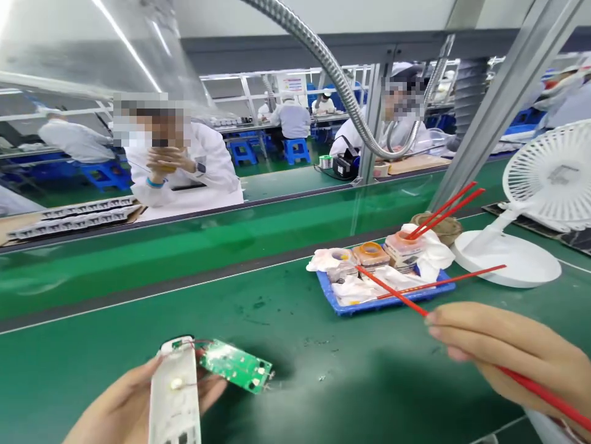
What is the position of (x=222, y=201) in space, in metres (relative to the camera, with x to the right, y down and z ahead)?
(-0.281, -0.105, 0.748)

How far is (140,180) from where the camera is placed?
718 mm

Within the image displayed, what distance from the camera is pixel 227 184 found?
779 mm

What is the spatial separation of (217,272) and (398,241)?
0.40 meters

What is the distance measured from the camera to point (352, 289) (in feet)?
1.09

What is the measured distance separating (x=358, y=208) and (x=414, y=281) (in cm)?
61.8

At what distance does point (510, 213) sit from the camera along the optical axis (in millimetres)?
281

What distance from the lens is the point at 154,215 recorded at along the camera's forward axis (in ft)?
2.39

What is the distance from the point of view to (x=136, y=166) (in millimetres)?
731

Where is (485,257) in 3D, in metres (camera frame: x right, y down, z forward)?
(0.373, 0.093, 0.356)

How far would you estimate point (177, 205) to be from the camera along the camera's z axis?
0.79m

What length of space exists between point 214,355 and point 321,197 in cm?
84.4

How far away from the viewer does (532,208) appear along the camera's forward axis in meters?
0.27

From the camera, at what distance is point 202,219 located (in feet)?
2.93

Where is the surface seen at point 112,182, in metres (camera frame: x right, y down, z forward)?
(-3.108, -0.887, 3.384)
